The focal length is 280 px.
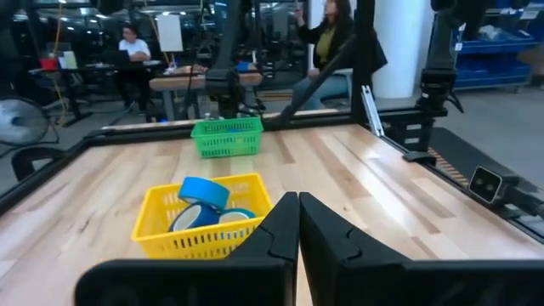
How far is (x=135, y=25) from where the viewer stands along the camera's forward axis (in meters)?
3.970

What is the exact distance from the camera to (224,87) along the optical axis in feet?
2.215

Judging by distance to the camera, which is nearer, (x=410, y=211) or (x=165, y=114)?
(x=410, y=211)

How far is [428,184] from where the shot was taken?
1.515 feet

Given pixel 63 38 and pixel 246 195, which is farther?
pixel 63 38

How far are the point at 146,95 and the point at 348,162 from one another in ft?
13.688

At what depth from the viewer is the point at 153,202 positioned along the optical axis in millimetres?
362

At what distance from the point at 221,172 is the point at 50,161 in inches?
14.85

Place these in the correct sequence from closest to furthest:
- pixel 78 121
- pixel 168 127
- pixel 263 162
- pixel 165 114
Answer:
pixel 263 162
pixel 168 127
pixel 165 114
pixel 78 121

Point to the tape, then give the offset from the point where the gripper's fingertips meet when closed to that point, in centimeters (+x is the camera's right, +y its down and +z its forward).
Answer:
(204, 191), offset (-9.2, 2.4, 21.8)

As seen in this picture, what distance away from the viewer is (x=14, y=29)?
3.952 meters

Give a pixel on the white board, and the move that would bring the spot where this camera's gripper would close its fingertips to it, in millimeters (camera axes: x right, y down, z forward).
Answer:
(170, 31), offset (-766, -924, 1890)

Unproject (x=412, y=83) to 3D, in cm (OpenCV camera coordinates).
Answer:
(215.9, -111.8, 425.0)

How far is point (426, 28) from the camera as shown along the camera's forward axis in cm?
396.4

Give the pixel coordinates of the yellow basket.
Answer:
(200, 223)

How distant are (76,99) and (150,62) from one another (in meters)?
1.364

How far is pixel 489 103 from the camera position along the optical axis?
13.014 feet

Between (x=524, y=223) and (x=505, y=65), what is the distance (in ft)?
17.428

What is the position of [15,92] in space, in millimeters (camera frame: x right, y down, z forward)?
(-3938, -968, 4159)

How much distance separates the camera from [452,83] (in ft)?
2.556
